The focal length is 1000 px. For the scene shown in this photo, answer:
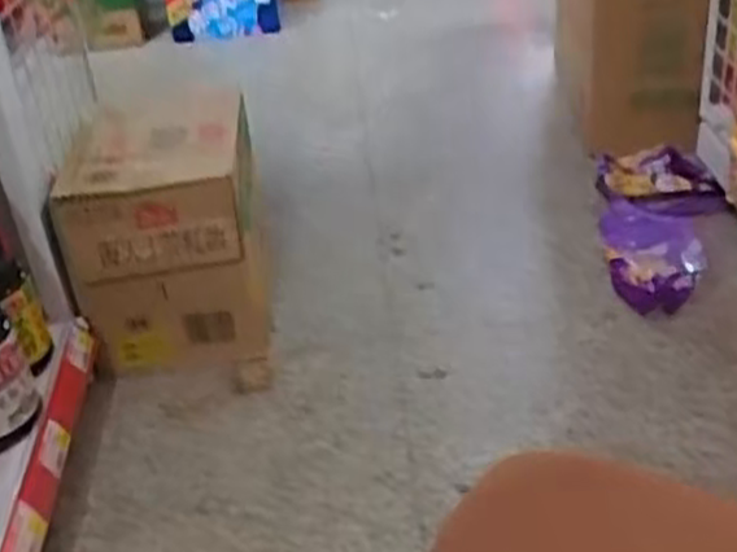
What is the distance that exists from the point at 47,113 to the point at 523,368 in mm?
670

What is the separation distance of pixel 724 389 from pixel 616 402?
4.88 inches

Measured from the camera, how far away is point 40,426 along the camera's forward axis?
105.5cm

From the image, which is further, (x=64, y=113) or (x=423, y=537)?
(x=64, y=113)

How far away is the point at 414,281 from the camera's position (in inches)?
55.73

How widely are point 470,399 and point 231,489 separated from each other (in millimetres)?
303

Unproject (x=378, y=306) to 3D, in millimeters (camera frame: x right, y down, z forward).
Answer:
(13, 42, 1365)

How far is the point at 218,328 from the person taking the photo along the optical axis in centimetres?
126.0

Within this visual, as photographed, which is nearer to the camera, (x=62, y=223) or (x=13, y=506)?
(x=13, y=506)

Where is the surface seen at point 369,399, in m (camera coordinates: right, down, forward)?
(0.001, 0.150, 1.210)

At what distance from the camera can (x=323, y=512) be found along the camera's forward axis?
1069mm

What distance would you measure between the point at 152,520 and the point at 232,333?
272mm

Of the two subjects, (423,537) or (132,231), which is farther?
(132,231)

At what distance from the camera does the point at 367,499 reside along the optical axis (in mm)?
1088

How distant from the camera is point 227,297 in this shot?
1.244 m

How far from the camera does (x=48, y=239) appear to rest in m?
1.178

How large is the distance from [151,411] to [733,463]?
0.691 meters

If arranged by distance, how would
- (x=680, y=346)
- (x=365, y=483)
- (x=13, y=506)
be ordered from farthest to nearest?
(x=680, y=346)
(x=365, y=483)
(x=13, y=506)

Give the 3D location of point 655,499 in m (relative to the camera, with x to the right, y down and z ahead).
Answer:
(0.129, 0.101, 0.444)

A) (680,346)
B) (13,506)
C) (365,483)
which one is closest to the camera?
(13,506)

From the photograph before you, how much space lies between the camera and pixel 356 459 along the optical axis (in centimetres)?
113.8

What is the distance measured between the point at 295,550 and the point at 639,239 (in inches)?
26.73

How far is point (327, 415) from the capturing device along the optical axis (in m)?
1.200
